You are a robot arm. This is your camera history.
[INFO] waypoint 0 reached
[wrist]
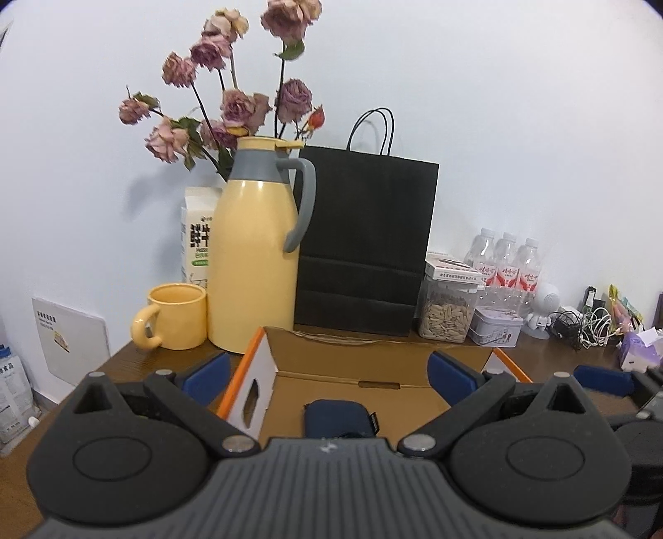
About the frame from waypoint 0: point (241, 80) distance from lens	0.571 m
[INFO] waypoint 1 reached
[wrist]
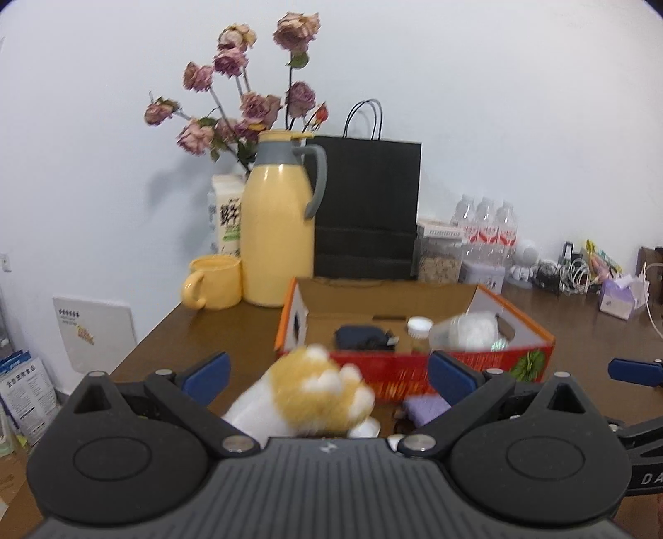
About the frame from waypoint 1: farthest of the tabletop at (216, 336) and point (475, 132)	point (475, 132)
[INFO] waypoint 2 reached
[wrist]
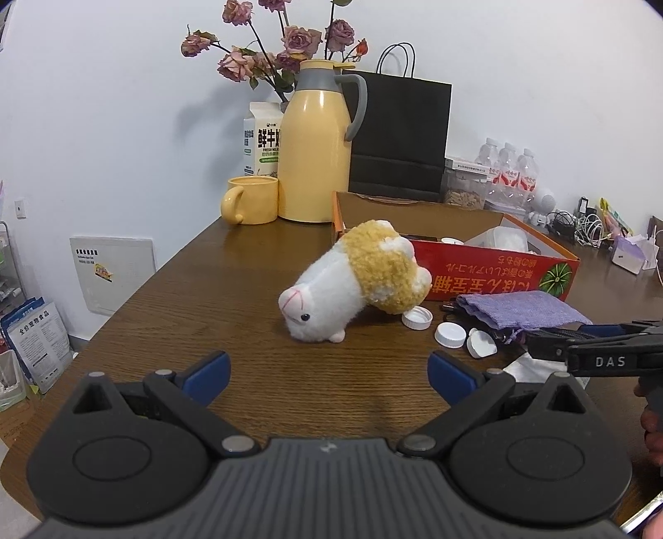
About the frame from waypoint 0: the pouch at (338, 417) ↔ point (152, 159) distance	0.694 m
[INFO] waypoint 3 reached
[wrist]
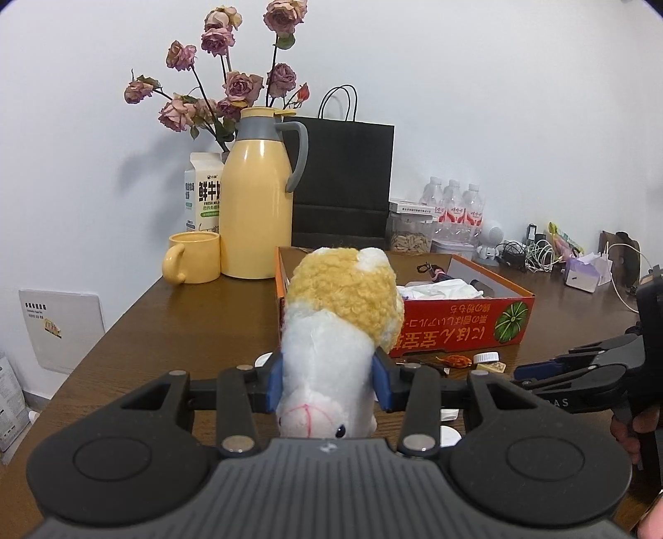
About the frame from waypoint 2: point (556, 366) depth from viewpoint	0.205 m
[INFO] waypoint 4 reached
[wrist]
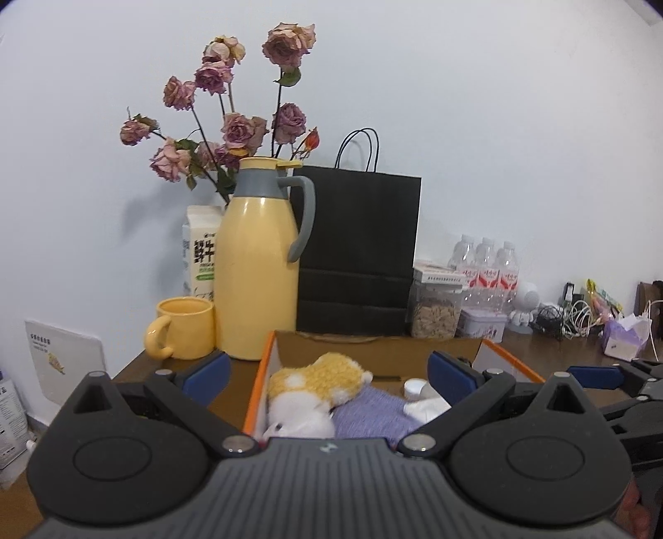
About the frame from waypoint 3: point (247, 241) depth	0.525 m
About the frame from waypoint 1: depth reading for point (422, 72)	0.646 m
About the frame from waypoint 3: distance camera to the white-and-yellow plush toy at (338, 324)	0.128 m
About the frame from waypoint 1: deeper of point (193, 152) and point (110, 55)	point (110, 55)
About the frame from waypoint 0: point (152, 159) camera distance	0.623 m
